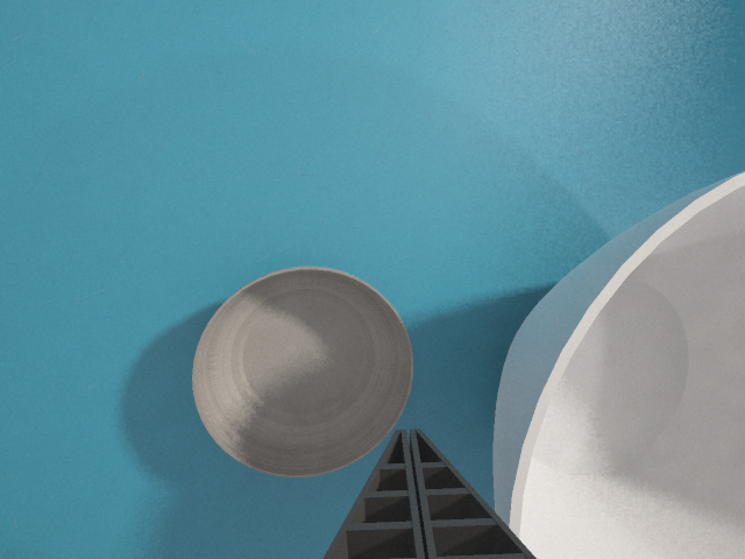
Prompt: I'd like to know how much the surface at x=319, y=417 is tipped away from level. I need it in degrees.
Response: 28

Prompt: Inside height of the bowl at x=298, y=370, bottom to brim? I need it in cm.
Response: 2.7

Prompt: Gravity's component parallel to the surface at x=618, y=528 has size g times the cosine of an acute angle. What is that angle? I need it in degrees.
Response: 32

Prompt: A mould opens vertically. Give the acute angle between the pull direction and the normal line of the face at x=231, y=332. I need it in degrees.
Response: 37

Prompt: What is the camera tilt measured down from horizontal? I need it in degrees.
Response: 75

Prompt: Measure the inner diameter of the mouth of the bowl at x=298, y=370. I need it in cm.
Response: 10.0

